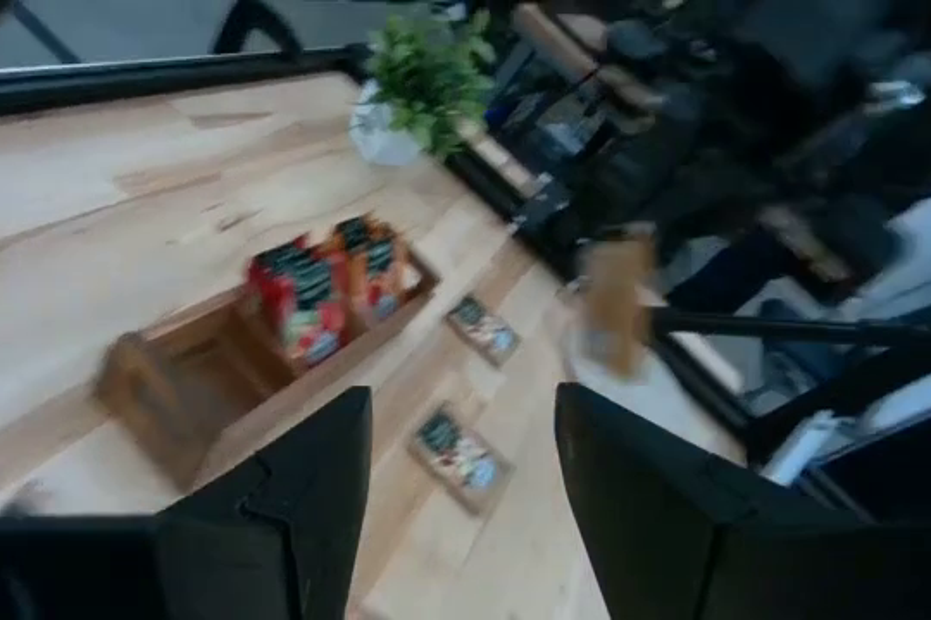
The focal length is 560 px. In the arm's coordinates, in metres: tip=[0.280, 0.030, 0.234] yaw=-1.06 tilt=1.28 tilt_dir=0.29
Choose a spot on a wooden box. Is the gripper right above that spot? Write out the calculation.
Wooden box: at (193, 372)
Where the gripper would land: below the picture
Gap right in the picture ≈ -0.025 m
Gap up in the picture ≈ 0.168 m
Picture right, in the arm's axes = (cos(yaw), sin(yaw)) = (cos(-1.06), sin(-1.06)) = (0.489, -0.872)
Picture up, in the arm's axes = (-sin(yaw), cos(yaw)) = (0.872, 0.489)
Move = gap right × picture right + gap up × picture up = -0.025 × (0.489, -0.872) + 0.168 × (0.872, 0.489) = (0.134, 0.104) m
Target = tip + move = (0.280, 0.030) + (0.134, 0.104) = (0.414, 0.134) m
Distance to move = √(0.134² + 0.104²) = 0.170 m
Lined up (within 0.02 m)? 0.170 ≥ 0.02, so no
